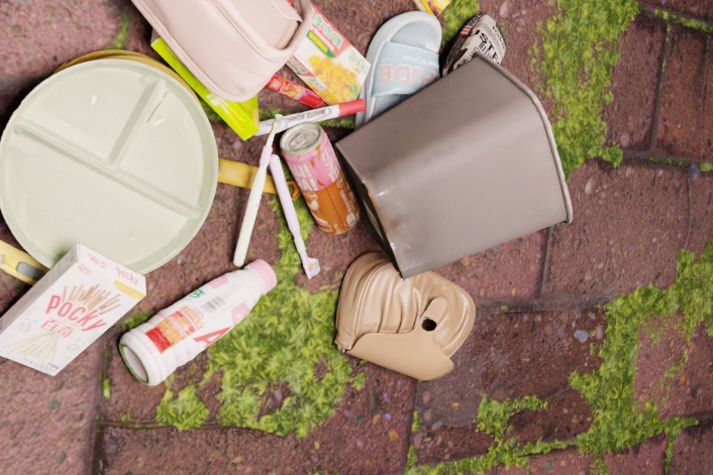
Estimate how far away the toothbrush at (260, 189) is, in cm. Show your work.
Opposite edges: (279, 114), (235, 266)
Real span across the view ≈ 18.5 cm
Span in the image = √((279 − 235)² + (266 − 114)²) = 158 px
Focal length ≈ 930 px
Depth = focal length × real span / span in the image = 930 × 18.5 / 158 = 108.9 cm
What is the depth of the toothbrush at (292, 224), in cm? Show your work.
Opposite edges: (270, 156), (315, 276)
Real span across the view ≈ 15.8 cm
Span in the image = √((315 − 270)² + (276 − 156)²) = 128 px
Depth = focal length × real span / span in the image = 930 × 15.8 / 128 = 114.8 cm
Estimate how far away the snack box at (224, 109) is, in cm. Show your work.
Opposite edges: (151, 32), (257, 131)
Real span across the view ≈ 16.0 cm
Span in the image = √((257 − 151)² + (131 − 32)²) = 145 px
Depth = focal length × real span / span in the image = 930 × 16.0 / 145 = 102.6 cm
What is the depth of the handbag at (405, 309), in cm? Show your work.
Opposite edges: (340, 287), (470, 333)
Real span across the view ≈ 18.6 cm
Span in the image = √((470 − 340)² + (333 − 287)²) = 138 px
Depth = focal length × real span / span in the image = 930 × 18.6 / 138 = 125.3 cm
